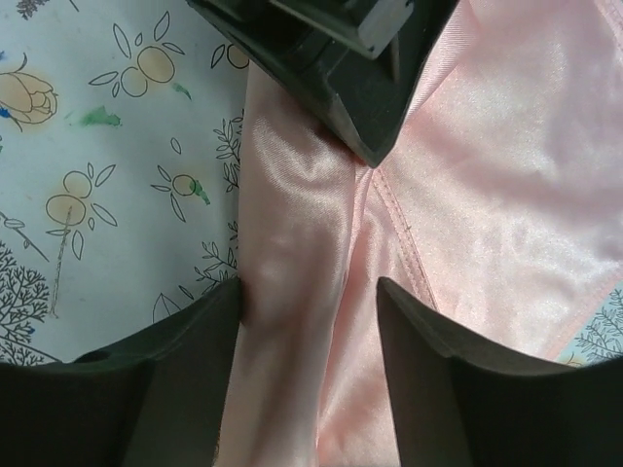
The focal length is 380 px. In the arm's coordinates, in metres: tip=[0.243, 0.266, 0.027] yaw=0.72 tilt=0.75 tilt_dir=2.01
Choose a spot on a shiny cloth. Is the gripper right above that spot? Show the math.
Shiny cloth: at (490, 213)
Spot straight below the gripper: (306, 284)
Error right in the image ~ 0.092 m
Error up in the image ~ 0.026 m
Image right, in the arm's axes = (cos(yaw), sin(yaw)) = (cos(0.72), sin(0.72)) = (0.752, 0.659)
Image up, in the arm's axes = (-sin(yaw), cos(yaw)) = (-0.659, 0.752)
Move = error right * image right + error up * image up = 0.092 * (0.752, 0.659) + 0.026 * (-0.659, 0.752) = (0.052, 0.080) m
Target = tip + move = (0.243, 0.266) + (0.052, 0.080) = (0.295, 0.346) m
Length of the move = sqrt(0.052**2 + 0.080**2) = 0.095 m
Lined up (within 0.02 m)? 0.095 >= 0.02, so no
